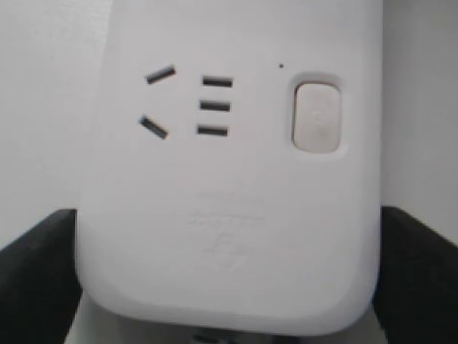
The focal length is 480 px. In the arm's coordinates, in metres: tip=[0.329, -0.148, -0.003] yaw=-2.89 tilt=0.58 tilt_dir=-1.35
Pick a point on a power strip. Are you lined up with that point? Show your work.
Power strip: pixel (230, 214)
Where the gripper would land: (230, 263)
Error right in the image ≈ 0.000 m
Error up in the image ≈ 0.010 m
Image right, in the arm's axes = (cos(yaw), sin(yaw)) = (cos(-2.89), sin(-2.89)) = (-0.969, -0.249)
Image up, in the arm's axes = (-sin(yaw), cos(yaw)) = (0.249, -0.969)
Move = error right · image right + error up · image up = 0.000 · (-0.969, -0.249) + 0.010 · (0.249, -0.969) = (0.002, -0.010) m
Goal = tip + move = (0.329, -0.148) + (0.002, -0.010) = (0.331, -0.158) m
Length of the move = √(0.002² + (-0.010)²) = 0.010 m
Lined up (within 0.02 m)? 0.010 < 0.02, so yes
